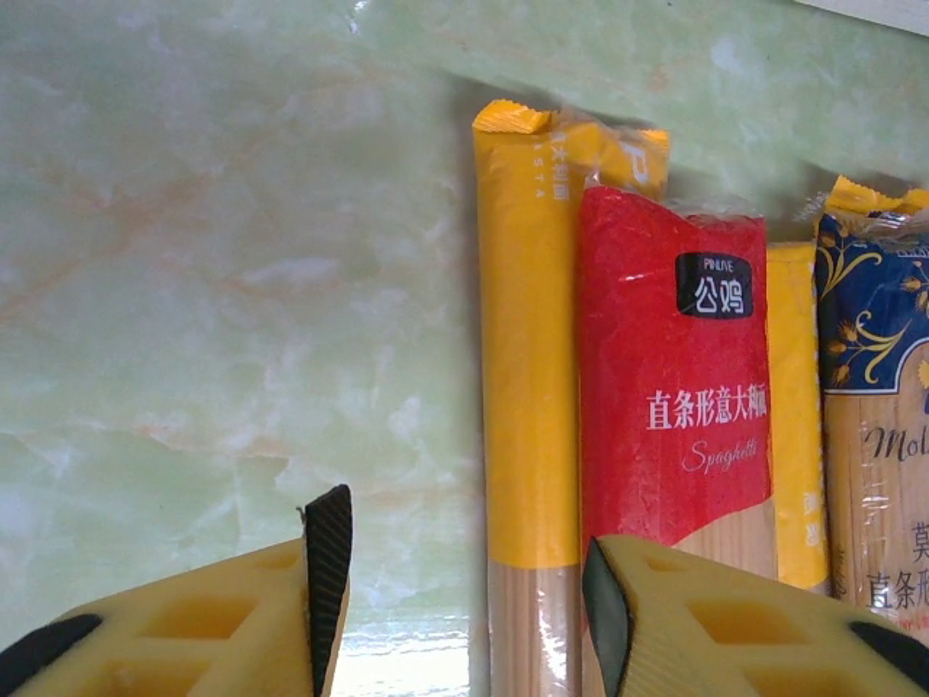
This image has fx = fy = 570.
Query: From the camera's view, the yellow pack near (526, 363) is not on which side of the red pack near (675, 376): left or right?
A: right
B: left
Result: A
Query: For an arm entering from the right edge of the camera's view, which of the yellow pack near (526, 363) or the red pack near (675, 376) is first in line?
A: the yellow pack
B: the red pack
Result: B
